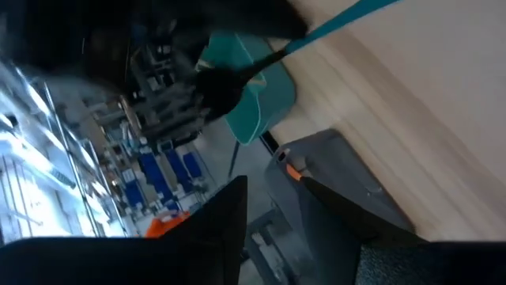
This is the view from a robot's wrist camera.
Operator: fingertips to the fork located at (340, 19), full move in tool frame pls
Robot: 1.4 in right, then 2.8 in up, then 2.1 in forward
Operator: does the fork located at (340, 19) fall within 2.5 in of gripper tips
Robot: nope
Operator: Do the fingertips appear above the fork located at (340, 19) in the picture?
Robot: nope
